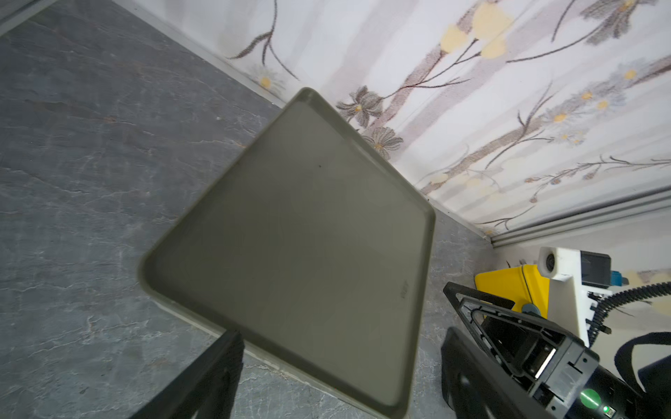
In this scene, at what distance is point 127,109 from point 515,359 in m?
0.516

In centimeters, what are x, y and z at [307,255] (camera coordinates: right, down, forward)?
(-2.4, 3.3, 17.1)

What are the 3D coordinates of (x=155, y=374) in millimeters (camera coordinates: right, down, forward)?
(-201, 170, 253)

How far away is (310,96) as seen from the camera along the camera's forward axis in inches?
8.54

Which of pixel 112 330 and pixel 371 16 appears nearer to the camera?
pixel 112 330

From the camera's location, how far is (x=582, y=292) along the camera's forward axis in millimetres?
209

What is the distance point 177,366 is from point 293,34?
0.476 metres

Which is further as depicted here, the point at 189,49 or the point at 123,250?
the point at 189,49

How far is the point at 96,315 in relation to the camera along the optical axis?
0.796 ft

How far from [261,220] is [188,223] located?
0.042 meters

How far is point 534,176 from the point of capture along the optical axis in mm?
613

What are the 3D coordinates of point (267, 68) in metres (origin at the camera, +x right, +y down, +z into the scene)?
(-0.140, -0.248, 0.448)

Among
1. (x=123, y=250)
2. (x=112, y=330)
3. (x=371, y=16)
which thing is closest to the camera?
(x=112, y=330)

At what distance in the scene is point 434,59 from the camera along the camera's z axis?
16.33 inches

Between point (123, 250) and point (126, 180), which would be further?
point (126, 180)

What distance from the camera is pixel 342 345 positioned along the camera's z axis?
165mm

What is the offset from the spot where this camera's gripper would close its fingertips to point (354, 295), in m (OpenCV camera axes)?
(0.011, 0.014, 0.087)

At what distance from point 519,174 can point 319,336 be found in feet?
2.241

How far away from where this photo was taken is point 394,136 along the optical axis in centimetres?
55.0

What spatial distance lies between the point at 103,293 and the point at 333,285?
263mm

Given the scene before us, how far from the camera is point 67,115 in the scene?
28.1 centimetres

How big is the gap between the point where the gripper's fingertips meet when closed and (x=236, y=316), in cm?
7.5

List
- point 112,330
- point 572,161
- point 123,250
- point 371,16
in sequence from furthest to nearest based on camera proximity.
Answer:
1. point 572,161
2. point 371,16
3. point 123,250
4. point 112,330

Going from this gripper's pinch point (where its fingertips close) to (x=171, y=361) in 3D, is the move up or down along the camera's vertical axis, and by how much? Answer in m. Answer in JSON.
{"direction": "down", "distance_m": 0.113}

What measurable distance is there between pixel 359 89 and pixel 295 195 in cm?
36.8

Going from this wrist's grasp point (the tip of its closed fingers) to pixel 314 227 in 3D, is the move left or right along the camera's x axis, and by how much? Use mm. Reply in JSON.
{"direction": "left", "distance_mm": 20}

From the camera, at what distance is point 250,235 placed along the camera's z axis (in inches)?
6.07
